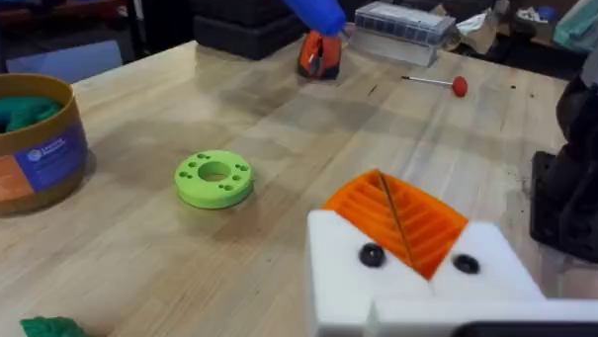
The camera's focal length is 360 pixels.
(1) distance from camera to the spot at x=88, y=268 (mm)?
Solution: Roughly 322 millimeters.
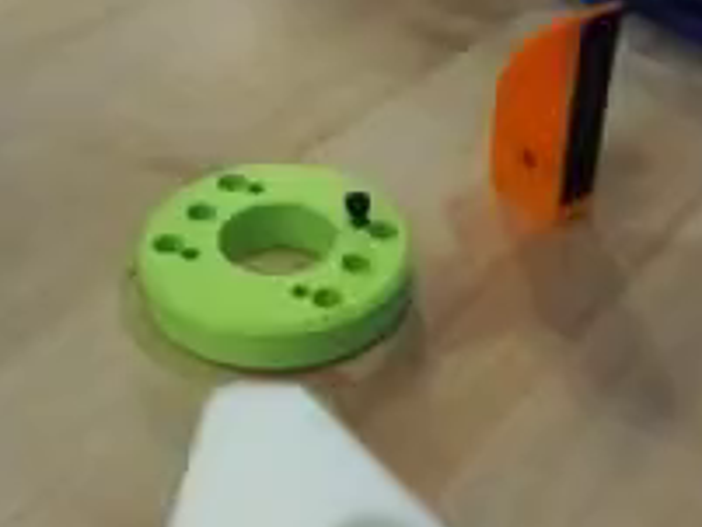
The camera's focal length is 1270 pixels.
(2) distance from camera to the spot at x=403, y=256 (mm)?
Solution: Roughly 420 millimeters.
